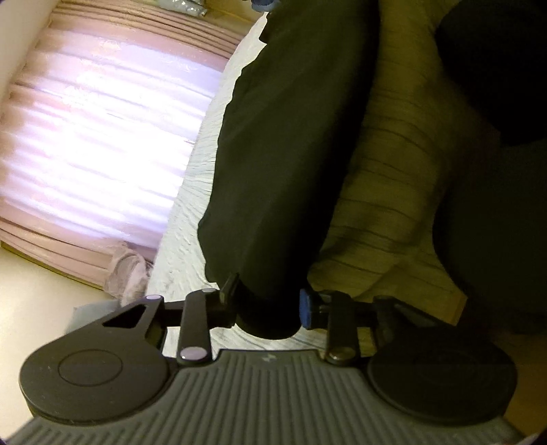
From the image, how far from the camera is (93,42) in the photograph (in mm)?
1329

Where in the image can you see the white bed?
(191, 205)

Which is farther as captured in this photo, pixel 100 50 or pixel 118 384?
pixel 100 50

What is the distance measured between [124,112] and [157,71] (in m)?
0.410

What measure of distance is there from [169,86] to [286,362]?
210.1 cm

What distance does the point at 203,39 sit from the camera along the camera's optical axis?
1.708m

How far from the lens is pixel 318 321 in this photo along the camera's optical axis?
0.102 meters

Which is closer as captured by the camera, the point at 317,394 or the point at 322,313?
the point at 317,394

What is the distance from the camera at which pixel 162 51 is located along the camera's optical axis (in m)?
1.600

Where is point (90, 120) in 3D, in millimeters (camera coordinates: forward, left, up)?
(1506, 1431, 779)

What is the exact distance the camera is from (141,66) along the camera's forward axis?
1563 mm

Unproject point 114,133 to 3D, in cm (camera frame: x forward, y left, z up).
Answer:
(160.1, 121.6, 66.0)

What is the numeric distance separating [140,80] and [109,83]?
26.9 cm

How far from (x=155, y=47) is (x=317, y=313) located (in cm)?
228.6

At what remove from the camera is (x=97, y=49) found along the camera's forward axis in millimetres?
1369

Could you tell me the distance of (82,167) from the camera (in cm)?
154.9

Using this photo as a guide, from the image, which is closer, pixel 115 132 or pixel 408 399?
pixel 408 399

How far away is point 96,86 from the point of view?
1461 millimetres
